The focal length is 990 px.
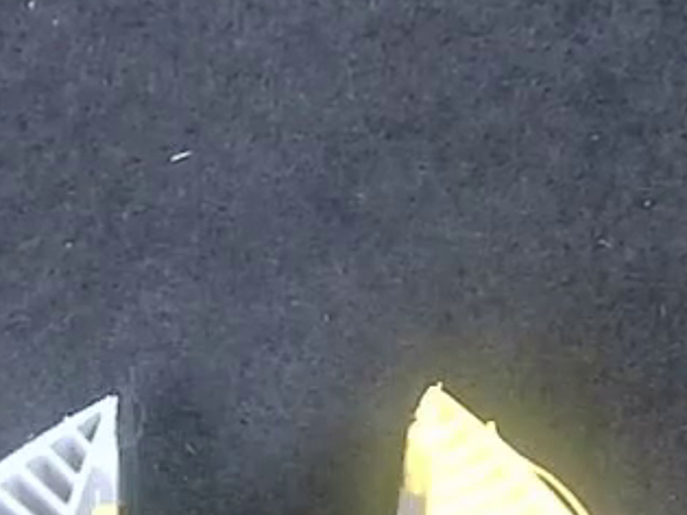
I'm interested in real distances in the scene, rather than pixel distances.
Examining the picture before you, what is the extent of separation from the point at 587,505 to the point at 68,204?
9.0cm

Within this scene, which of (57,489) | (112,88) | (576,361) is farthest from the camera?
(576,361)

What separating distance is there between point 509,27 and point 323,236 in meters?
0.039

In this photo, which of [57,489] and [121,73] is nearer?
[57,489]

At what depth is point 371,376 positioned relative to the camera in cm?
14.5

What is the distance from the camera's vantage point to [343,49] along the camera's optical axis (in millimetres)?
137

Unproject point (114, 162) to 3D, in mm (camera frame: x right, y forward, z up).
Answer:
(-31, 132, 13)

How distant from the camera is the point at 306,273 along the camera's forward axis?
0.460 ft

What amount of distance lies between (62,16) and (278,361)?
0.055 meters

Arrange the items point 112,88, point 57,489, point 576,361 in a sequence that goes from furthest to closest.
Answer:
1. point 576,361
2. point 112,88
3. point 57,489

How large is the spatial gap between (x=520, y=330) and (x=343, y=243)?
3.0 cm

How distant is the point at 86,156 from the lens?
0.131 meters

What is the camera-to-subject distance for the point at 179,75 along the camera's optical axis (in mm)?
132

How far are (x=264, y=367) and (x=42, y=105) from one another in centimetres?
4.7

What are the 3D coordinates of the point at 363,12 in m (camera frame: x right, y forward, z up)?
(0.003, 0.137, 0.033)

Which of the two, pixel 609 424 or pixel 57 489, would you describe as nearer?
pixel 57 489

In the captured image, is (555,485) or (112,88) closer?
(112,88)

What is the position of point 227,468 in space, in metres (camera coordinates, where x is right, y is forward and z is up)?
(-0.017, 0.141, -0.030)

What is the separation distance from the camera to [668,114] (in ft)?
0.494

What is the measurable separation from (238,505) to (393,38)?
2.74 inches

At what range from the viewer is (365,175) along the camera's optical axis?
0.140m

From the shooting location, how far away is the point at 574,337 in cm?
15.1

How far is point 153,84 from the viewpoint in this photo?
0.132 metres
